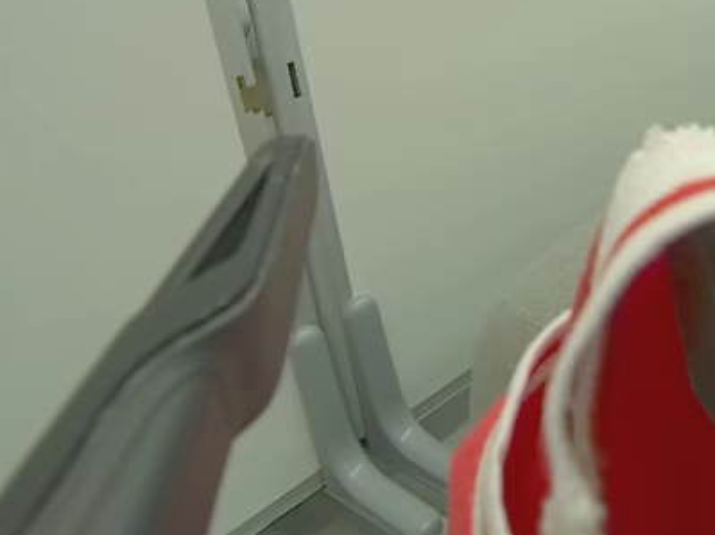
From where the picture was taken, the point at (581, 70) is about 1071 millimetres away.
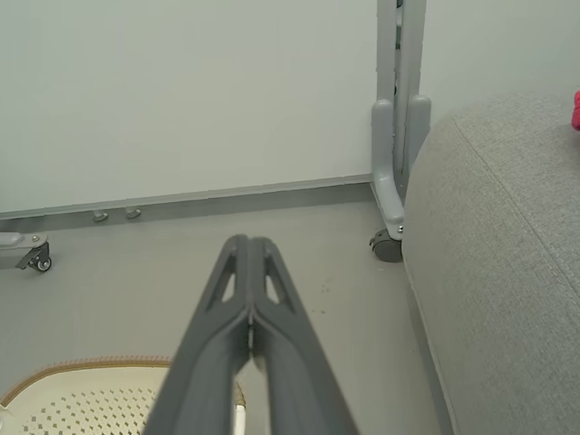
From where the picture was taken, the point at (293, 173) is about 897 millimetres away.
